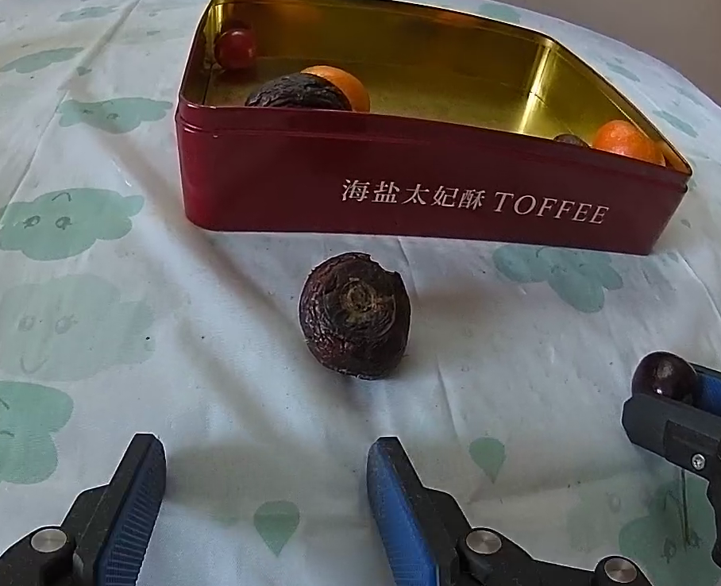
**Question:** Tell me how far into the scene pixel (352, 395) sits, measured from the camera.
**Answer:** Roughly 14.2 cm from the viewpoint.

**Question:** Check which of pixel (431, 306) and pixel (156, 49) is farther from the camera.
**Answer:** My answer is pixel (156, 49).

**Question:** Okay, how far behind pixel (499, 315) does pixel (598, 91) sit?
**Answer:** Roughly 8.7 cm.

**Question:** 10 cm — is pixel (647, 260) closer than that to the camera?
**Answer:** no

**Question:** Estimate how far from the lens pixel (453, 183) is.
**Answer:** About 18.0 cm from the camera.

